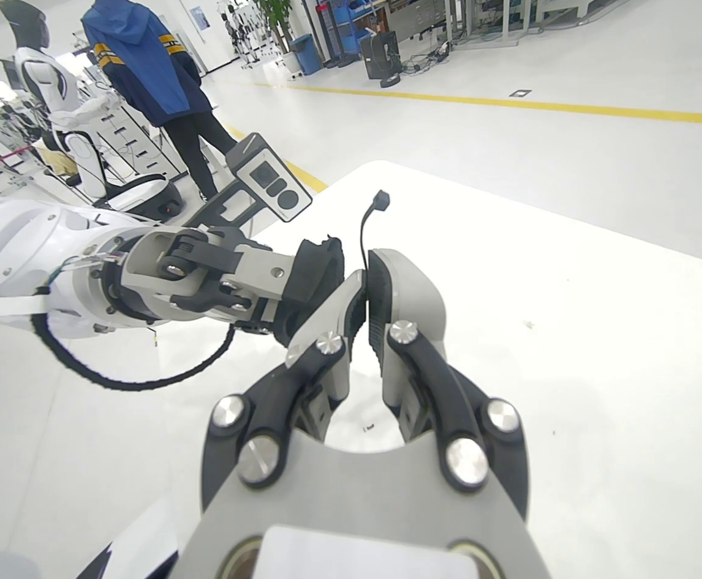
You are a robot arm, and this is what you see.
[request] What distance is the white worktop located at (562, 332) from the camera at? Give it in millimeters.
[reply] Roughly 290 mm.
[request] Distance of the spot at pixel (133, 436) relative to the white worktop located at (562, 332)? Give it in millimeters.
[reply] ~1777 mm
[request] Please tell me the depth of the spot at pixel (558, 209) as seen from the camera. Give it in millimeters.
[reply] About 1223 mm.
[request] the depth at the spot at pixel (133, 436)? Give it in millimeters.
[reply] It's 1397 mm away.
